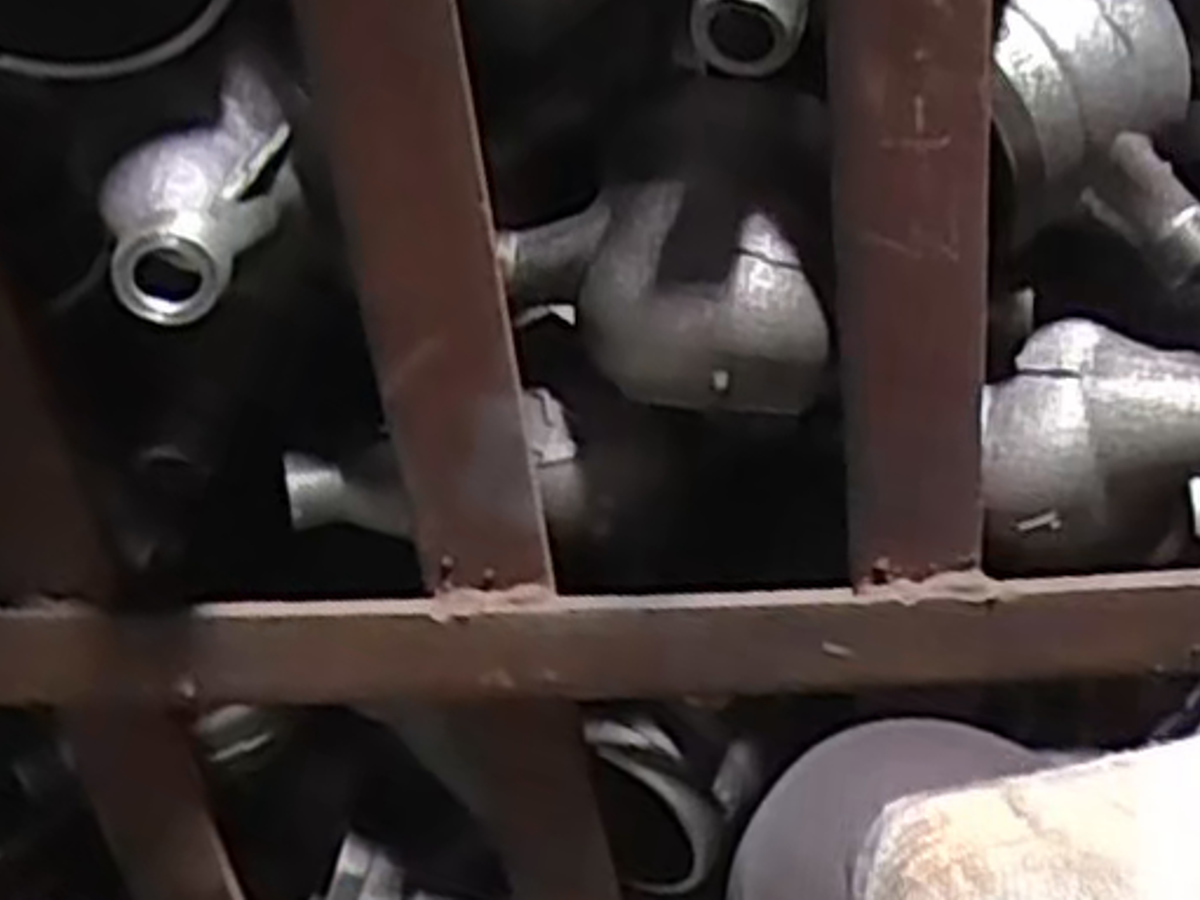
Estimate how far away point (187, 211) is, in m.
0.370
